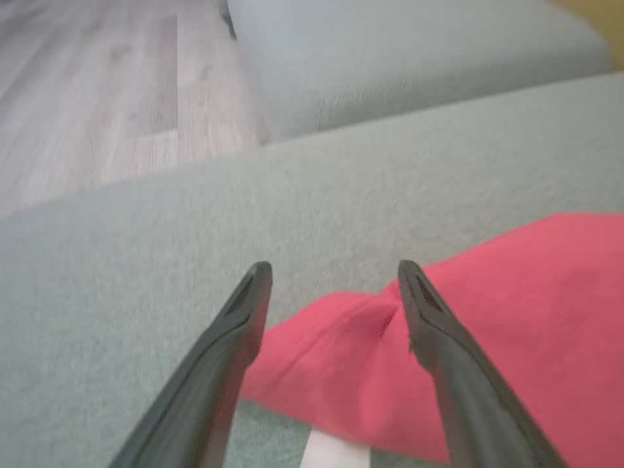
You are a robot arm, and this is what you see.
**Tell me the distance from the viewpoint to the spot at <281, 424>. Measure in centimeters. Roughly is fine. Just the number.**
14

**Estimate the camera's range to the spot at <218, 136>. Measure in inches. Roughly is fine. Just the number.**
39

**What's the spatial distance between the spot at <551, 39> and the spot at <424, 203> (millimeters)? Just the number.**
472

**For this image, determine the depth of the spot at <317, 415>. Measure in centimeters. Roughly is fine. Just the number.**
13

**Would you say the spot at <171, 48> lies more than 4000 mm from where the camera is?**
nope

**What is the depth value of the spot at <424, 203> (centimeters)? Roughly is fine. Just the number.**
22

